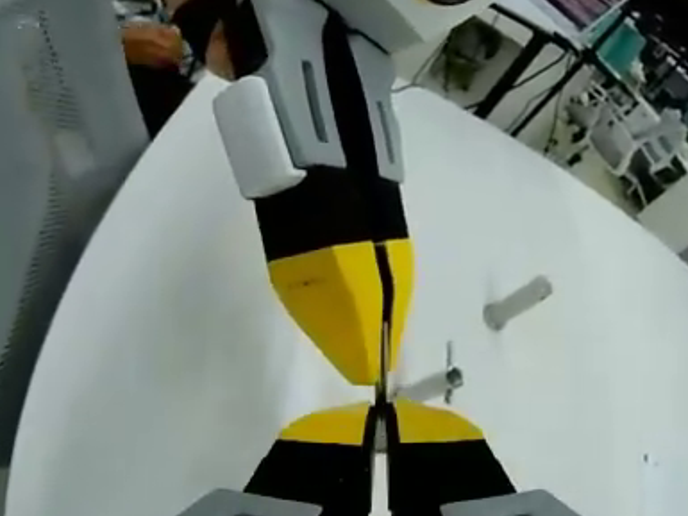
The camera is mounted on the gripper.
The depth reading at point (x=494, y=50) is 1.842 meters.
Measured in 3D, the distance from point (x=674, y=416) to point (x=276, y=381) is 0.571 meters.
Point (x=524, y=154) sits 0.520 meters from the camera.
